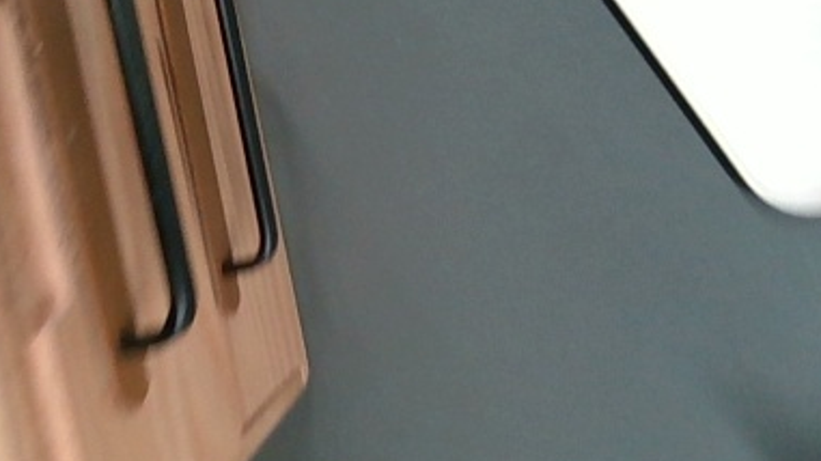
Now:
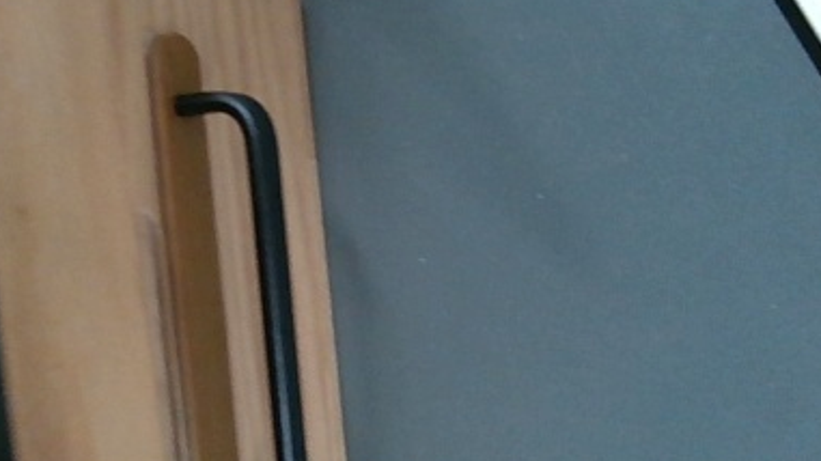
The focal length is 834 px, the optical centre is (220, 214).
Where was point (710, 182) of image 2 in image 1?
[500, 16]
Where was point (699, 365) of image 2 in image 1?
[509, 138]
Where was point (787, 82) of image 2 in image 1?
out of view
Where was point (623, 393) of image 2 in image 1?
[465, 167]
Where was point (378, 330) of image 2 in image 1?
[298, 156]
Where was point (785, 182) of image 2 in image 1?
[544, 9]
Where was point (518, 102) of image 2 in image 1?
out of view
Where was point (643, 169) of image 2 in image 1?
[459, 13]
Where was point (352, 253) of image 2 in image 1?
[274, 103]
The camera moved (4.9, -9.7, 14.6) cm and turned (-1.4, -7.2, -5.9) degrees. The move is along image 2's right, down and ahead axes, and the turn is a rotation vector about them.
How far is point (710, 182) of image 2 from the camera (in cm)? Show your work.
Match in image 1: (500, 16)
Lens distortion: small
With the camera's turn undone = (500, 16) rotated by (1.4, 7.2, 5.9) degrees = (646, 20)
Disparity in y = 20 - 182 = -162 px
Pixels from centre = 20 - 214 = -194 px
Depth = (focal length * move down - pixels from centre * move ahead) / disparity = (834 * (-9.7) - (-194) * 14.6) / (-162) = (-8089.8 - (-2832.4)) / (-162) = -5257.4 / (-162) = 32.5 cm
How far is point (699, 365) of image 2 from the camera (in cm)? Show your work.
Match in image 1: (509, 138)
Lens distortion: small
With the camera's turn undone = (509, 138) rotated by (1.4, 7.2, 5.9) degrees = (641, 150)
Disparity in y = 150 - 365 = -215 px
Pixels from centre = 150 - 214 = -64 px
Depth = (focal length * move down - pixels from centre * move ahead) / disparity = (834 * (-9.7) - (-64) * 14.6) / (-215) = (-8089.8 - (-934.4)) / (-215) = -7155.4 / (-215) = 33.3 cm
